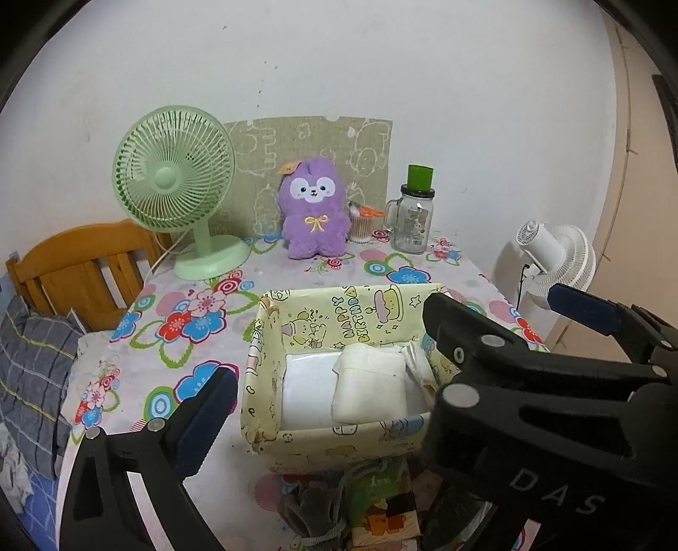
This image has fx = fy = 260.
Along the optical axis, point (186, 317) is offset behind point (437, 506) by 22.4 cm.
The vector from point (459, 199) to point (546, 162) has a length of 40.4 cm.
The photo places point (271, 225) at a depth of 61.3 cm.
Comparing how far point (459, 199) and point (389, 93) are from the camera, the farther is point (459, 199).
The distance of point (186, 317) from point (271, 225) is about 33.1 cm.
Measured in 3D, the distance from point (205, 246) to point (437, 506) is 56.0 cm.
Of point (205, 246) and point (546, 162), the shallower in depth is point (205, 246).
